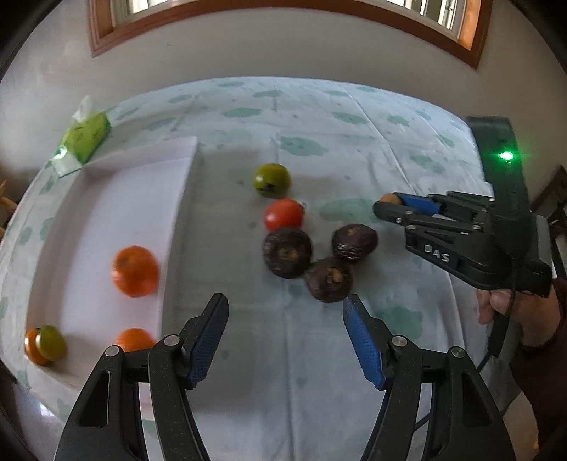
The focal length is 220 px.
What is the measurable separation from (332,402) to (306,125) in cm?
34.2

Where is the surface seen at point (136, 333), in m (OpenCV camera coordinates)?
(-0.099, 0.063, 0.111)

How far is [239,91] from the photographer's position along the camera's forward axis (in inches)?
14.93

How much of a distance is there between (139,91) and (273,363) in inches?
38.30

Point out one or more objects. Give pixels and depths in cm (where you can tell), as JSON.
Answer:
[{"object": "red tomato", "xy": [284, 215], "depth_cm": 17.5}, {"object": "green tissue pack", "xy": [83, 137]}, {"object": "green tomato", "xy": [271, 180], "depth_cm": 19.3}, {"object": "white tray", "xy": [179, 199], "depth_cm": 17.2}, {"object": "green fruit", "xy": [51, 342]}]

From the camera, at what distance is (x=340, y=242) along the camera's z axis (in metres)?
0.171

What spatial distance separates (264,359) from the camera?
13.9 centimetres

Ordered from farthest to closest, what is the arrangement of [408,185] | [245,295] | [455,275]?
1. [408,185]
2. [245,295]
3. [455,275]

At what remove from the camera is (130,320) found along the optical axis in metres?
0.142

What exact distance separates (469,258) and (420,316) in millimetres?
85

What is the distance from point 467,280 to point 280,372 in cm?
14.0

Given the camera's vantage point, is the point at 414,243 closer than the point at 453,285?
Yes

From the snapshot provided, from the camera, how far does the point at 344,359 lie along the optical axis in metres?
0.140

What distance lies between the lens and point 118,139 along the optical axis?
0.294 m

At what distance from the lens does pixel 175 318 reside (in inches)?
5.90

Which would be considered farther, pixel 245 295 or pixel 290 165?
pixel 290 165

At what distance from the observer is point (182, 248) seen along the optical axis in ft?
0.598

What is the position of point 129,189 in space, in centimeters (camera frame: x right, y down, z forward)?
(-19.6, -6.4, 21.8)
